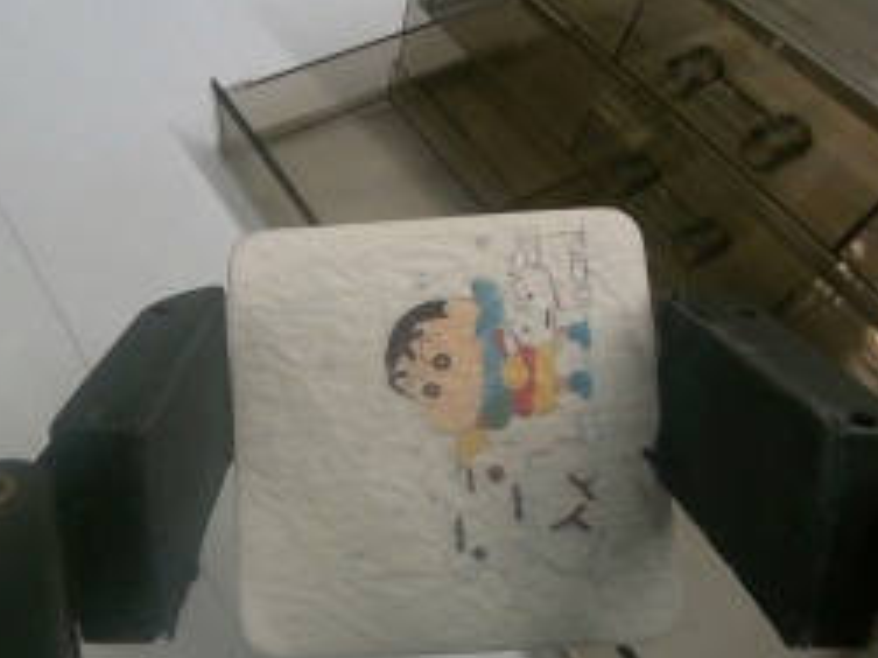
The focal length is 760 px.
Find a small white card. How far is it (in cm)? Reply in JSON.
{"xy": [456, 502], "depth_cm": 8.5}
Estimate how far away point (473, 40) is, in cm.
23.7
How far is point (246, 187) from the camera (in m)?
0.246
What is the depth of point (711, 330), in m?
0.080
